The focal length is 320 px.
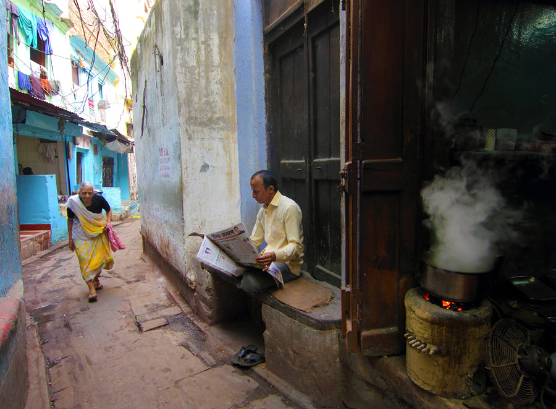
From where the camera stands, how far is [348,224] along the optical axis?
1.96 meters

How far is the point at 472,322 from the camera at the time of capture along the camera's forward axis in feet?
5.32

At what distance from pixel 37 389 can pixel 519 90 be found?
444 centimetres

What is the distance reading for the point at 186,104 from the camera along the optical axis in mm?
3695

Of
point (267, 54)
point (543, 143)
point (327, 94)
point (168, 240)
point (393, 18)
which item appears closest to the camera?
point (393, 18)

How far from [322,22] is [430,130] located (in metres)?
1.61

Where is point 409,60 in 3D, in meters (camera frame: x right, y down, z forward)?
(0.76, -0.83, 1.84)

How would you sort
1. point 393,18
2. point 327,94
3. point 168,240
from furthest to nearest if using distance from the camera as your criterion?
point 168,240 > point 327,94 > point 393,18

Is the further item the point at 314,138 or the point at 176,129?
the point at 176,129

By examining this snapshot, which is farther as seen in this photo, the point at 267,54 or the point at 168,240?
the point at 168,240

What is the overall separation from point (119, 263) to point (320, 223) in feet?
17.6

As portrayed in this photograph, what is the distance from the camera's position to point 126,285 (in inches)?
213

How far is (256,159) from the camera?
12.7 feet

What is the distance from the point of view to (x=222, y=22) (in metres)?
3.73

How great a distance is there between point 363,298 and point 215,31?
337 cm

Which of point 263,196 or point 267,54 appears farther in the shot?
point 267,54

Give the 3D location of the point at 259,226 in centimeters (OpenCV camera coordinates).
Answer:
(-20, 23, 334)

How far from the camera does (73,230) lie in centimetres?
496

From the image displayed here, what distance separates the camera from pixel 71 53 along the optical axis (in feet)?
43.8

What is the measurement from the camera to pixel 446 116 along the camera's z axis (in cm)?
200

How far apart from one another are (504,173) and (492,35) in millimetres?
1018

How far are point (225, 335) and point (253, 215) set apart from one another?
143cm

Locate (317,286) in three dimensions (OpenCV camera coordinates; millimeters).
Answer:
(364, 757, 2949)
